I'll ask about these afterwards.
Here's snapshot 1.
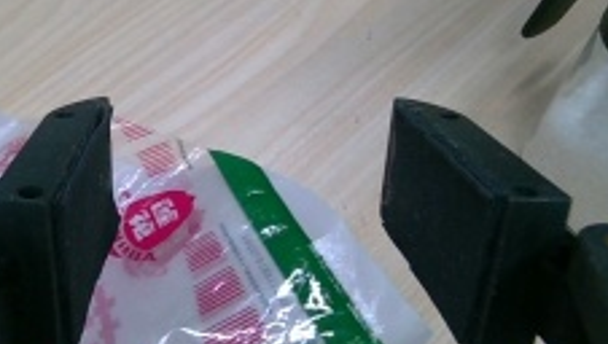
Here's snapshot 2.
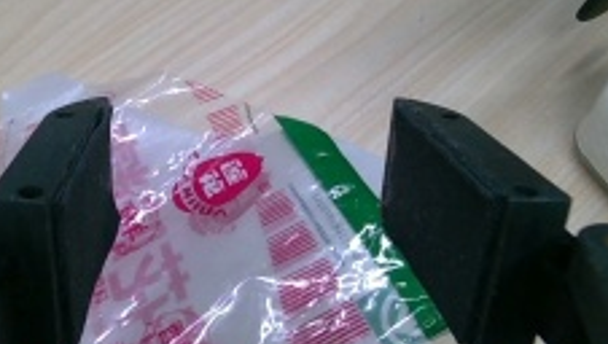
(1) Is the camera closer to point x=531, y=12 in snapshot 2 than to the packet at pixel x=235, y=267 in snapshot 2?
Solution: No.
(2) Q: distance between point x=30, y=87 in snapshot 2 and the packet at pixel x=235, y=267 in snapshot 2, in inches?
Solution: 4.8 inches.
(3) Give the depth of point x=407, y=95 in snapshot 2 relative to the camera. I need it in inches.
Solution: 9.5 inches.
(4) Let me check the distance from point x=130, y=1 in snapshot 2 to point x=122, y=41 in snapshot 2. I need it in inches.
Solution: 1.0 inches.
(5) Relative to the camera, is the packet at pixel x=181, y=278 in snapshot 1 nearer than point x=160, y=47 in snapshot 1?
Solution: Yes.
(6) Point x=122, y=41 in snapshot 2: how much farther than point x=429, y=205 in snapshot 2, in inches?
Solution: 6.6 inches.
